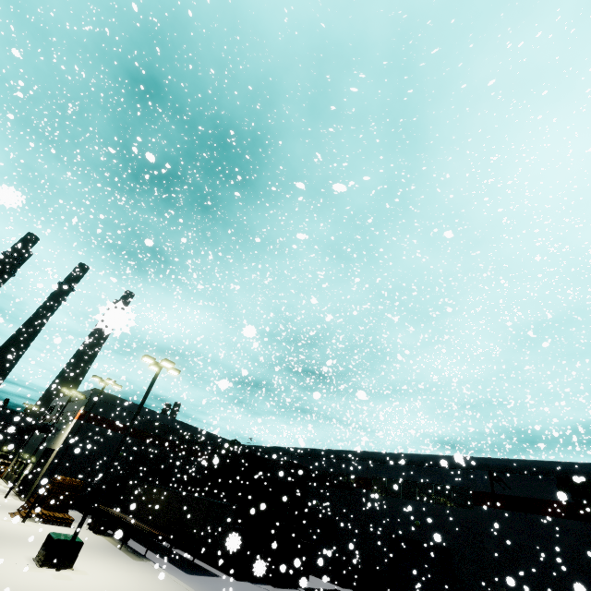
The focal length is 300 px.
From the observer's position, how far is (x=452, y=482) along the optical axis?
24984 mm

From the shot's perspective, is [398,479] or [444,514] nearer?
[444,514]

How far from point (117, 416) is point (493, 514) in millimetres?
37929

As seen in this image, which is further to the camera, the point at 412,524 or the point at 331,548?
the point at 331,548

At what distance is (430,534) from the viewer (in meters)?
24.0

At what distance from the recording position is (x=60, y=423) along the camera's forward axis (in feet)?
121

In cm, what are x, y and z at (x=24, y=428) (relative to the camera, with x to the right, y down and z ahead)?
(-6650, 3274, 7250)

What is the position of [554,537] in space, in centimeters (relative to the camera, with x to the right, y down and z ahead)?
(1718, 1607, 1959)

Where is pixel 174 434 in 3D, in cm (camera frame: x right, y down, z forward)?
(-1581, 1809, 3847)

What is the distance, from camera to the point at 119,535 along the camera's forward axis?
619cm

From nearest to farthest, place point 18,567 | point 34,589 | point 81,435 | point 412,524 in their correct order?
point 34,589 → point 18,567 → point 412,524 → point 81,435

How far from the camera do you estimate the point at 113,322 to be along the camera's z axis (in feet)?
4.44

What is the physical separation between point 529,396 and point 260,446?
35.2 metres

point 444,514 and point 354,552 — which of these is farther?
point 354,552

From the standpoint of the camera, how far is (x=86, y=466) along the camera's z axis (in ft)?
103

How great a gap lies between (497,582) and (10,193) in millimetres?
31265

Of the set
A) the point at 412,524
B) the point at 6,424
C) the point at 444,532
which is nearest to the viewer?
the point at 444,532

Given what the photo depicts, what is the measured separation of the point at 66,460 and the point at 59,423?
923cm

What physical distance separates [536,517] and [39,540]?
31582 mm

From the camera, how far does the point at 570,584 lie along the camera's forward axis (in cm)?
1817

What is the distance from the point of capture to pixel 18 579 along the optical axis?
440 inches

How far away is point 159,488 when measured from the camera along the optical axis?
26203mm

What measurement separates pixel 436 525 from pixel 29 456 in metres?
47.9
